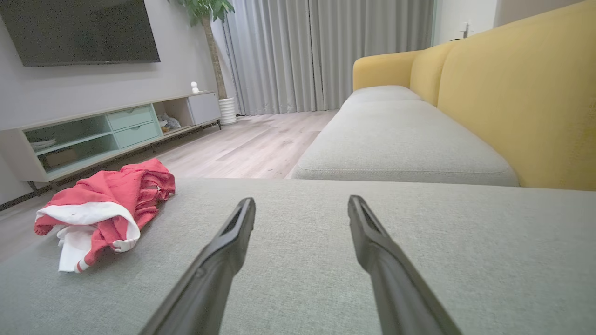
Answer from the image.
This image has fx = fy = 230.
How far are the TV cabinet @ (111, 130) and the spot at (218, 21) from each other, in centimetres? Just the number.
=> 263
Can you tell how far the spot at (132, 277) is from the camera, in centimetres? Just the number.
=> 27
How far is the TV cabinet @ (111, 130) from where the picture was taken, in centimetres? Just the number.
=> 180
I wonder if the garment @ (104, 205) is further away from the camera than the spot at (406, 66).
=> nope
please estimate depth for the spot at (95, 225)
(in centimetres) Just the number.
=> 36
Relative to the camera, is the spot at (98, 195) nearer than the spot at (218, 21)?
=> yep
Is the spot at (217, 45) further away from the camera than the spot at (80, 15)?
=> yep
Distance of the garment @ (104, 205) relative to the spot at (98, 195), in centimetres? Just the number.
=> 3
